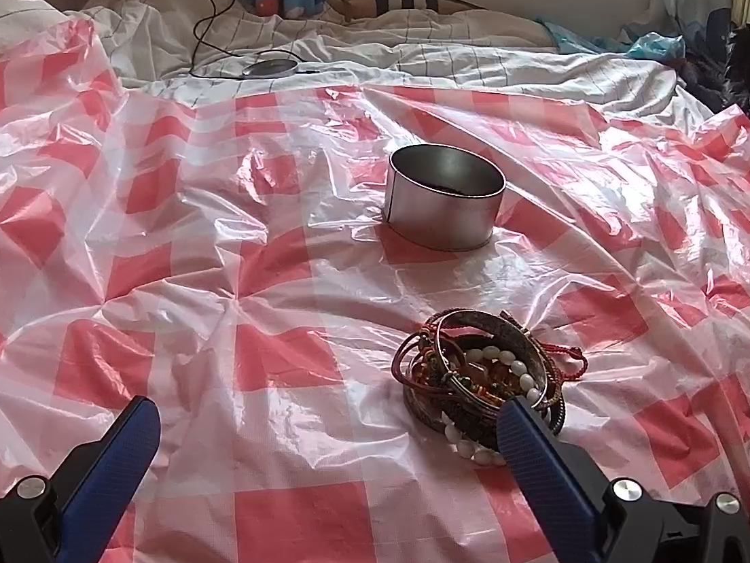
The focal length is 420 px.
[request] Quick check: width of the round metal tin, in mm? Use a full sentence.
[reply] The physical width of the round metal tin comes out to 90 mm.
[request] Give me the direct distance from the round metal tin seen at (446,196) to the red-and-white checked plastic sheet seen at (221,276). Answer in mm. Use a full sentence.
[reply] The red-and-white checked plastic sheet lies at a distance from the round metal tin of about 172 mm.
